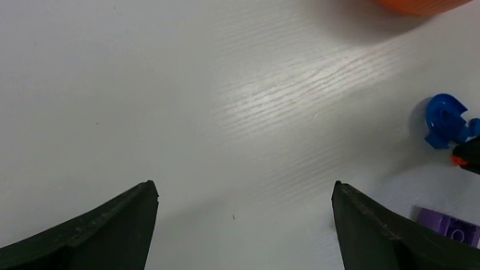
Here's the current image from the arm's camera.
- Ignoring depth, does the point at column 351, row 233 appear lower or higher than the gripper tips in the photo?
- lower
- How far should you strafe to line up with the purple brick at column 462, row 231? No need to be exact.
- right 19 cm
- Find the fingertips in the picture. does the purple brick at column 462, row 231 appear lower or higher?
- lower
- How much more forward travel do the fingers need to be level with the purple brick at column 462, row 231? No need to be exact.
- 7 cm
